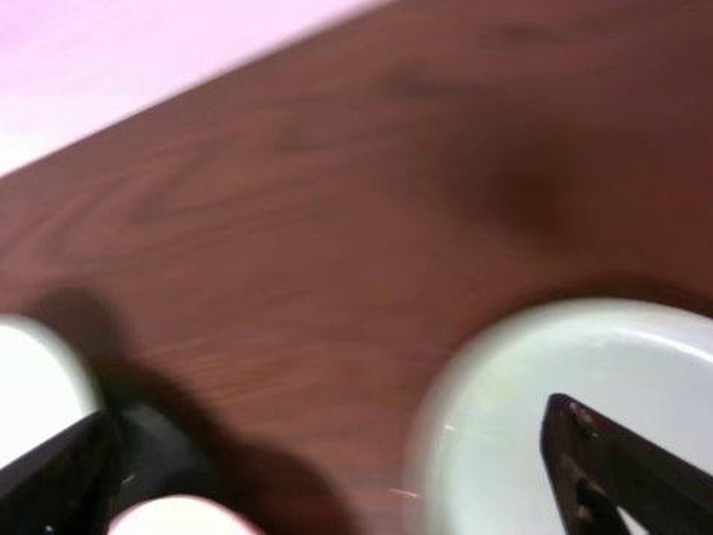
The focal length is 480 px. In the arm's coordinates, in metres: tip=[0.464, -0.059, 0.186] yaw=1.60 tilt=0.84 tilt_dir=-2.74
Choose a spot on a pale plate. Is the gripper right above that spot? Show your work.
Pale plate: at (651, 370)
Spot straight below the gripper: (450, 440)
Offset right in the image ≈ 0.099 m
Offset up in the image ≈ 0.033 m
Image right, in the arm's axes = (cos(yaw), sin(yaw)) = (cos(1.60), sin(1.60)) = (-0.029, 1.000)
Image up, in the arm's axes = (-sin(yaw), cos(yaw)) = (-1.000, -0.029)
Move = offset right × image right + offset up × image up = 0.099 × (-0.029, 1.000) + 0.033 × (-1.000, -0.029) = (-0.036, 0.098) m
Target = tip + move = (0.464, -0.059) + (-0.036, 0.098) = (0.428, 0.039) m
Length of the move = √((-0.036)² + 0.098²) = 0.104 m
Lined up (within 0.02 m)? 0.104 ≥ 0.02, so no
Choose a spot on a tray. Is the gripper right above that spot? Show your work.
Tray: at (158, 445)
Spot straight below the gripper: (450, 440)
Offset right in the image ≈ -0.194 m
Offset up in the image ≈ -0.005 m
Image right, in the arm's axes = (cos(yaw), sin(yaw)) = (cos(1.60), sin(1.60)) = (-0.029, 1.000)
Image up, in the arm's axes = (-sin(yaw), cos(yaw)) = (-1.000, -0.029)
Move = offset right × image right + offset up × image up = -0.194 × (-0.029, 1.000) + (-0.005) × (-1.000, -0.029) = (0.011, -0.194) m
Target = tip + move = (0.464, -0.059) + (0.011, -0.194) = (0.475, -0.253) m
Length of the move = √(0.011² + (-0.194)²) = 0.194 m
Lined up (within 0.02 m)? 0.194 ≥ 0.02, so no
